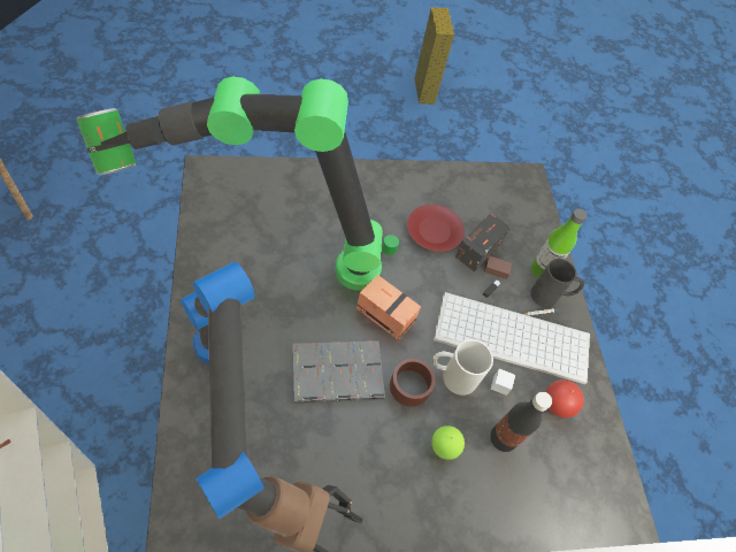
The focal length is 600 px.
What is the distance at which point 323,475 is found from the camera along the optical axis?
1.19 metres

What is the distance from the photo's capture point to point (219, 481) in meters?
0.82

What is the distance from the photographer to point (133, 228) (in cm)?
250.3

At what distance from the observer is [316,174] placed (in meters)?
1.60

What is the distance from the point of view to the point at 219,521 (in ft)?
3.70

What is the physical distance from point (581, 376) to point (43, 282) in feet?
6.54

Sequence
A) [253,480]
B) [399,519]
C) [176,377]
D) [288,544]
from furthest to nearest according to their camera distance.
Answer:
[176,377], [399,519], [288,544], [253,480]

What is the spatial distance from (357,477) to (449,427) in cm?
21.1

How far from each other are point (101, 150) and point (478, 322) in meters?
0.87

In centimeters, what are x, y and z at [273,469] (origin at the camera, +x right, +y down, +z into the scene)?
(-18.7, 38.2, 118.8)

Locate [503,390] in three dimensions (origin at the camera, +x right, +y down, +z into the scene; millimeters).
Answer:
(296, 251, 1320)

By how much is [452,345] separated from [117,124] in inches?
32.72

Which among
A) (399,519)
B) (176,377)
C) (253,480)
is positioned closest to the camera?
(253,480)

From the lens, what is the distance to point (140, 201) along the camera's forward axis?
101.45 inches

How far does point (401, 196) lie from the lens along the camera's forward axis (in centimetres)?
159.8

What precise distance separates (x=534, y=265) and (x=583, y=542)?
63.7cm

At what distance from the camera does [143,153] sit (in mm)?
2717

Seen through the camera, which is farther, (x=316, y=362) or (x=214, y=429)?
(x=316, y=362)

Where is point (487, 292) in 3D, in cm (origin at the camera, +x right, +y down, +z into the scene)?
(28.7, 4.0, 145.3)

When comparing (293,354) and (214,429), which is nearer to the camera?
(214,429)

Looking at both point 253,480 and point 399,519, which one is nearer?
point 253,480

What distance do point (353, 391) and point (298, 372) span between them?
0.410 feet

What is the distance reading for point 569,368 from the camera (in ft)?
4.49
